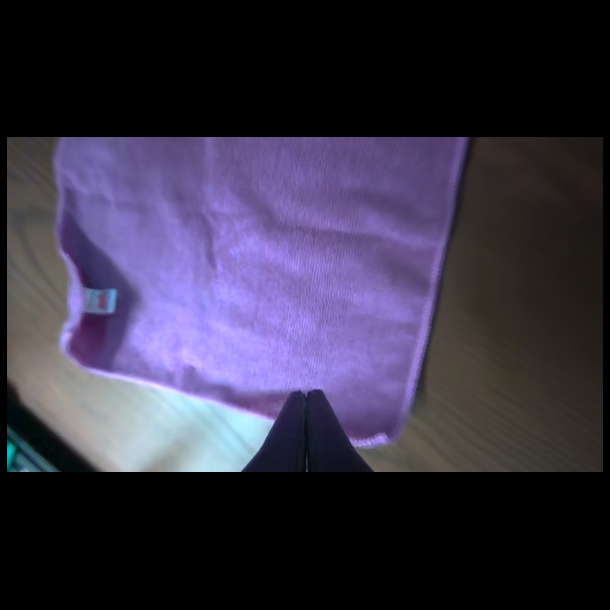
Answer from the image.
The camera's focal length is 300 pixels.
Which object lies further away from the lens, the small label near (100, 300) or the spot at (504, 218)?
the small label near (100, 300)
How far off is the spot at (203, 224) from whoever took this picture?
8.7 inches
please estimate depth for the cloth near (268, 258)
8.3 inches
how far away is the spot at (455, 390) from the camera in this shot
7.5 inches
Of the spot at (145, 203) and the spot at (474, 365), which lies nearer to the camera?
the spot at (474, 365)
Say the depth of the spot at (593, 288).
6.5 inches
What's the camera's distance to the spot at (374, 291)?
7.7 inches
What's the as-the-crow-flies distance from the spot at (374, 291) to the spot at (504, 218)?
3.3 inches
